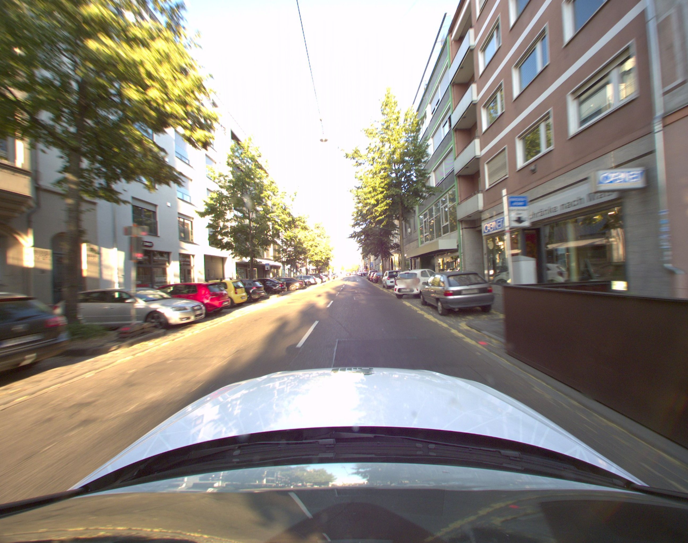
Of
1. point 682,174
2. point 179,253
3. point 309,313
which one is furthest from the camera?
point 179,253

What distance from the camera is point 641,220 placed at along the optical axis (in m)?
6.11

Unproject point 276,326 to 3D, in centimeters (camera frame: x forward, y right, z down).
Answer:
(773, -218, 168)

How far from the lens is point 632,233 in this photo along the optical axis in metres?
6.32

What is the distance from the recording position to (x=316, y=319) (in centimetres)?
841

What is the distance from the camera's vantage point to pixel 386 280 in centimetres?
2147

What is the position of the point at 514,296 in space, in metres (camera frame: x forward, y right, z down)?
(4.23, 2.73, 0.42)

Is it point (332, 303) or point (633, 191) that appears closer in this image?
point (633, 191)

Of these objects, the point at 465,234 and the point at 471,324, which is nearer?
the point at 471,324

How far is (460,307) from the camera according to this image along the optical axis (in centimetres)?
828

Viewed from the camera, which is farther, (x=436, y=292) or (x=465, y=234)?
(x=465, y=234)

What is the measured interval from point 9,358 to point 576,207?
13.0m

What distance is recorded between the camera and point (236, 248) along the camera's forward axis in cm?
1902

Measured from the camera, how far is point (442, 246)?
644 inches

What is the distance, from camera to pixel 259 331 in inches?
279

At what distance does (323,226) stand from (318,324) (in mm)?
45117

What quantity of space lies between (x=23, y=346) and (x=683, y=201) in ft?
41.6

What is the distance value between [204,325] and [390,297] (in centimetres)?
963

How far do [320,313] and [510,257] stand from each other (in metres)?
9.65

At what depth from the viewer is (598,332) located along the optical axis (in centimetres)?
280

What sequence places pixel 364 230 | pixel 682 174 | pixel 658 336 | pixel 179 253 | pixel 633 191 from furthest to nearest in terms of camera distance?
pixel 364 230, pixel 179 253, pixel 633 191, pixel 682 174, pixel 658 336

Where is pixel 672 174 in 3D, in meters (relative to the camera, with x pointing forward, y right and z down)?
(5.52, 6.93, -2.01)

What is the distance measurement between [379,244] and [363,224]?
3269 mm
